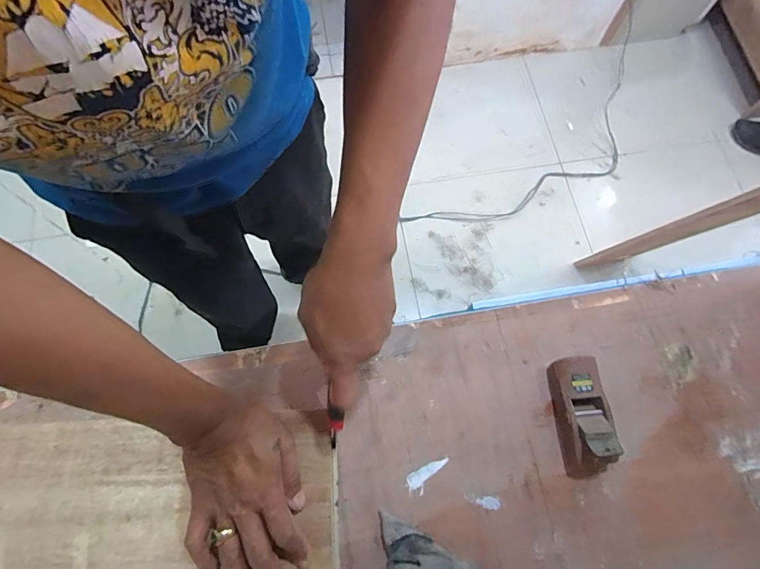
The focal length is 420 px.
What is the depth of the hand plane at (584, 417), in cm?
43.6
